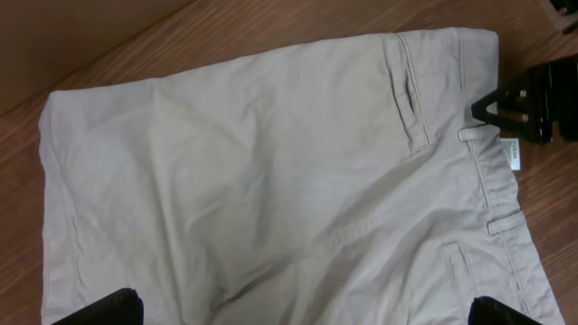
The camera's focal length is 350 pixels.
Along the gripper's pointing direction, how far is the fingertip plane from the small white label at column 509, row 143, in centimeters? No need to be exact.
approx. 30 cm
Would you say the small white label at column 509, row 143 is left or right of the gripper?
right
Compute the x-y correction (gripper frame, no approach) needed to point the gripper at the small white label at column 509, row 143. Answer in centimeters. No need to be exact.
right 23 cm, down 5 cm
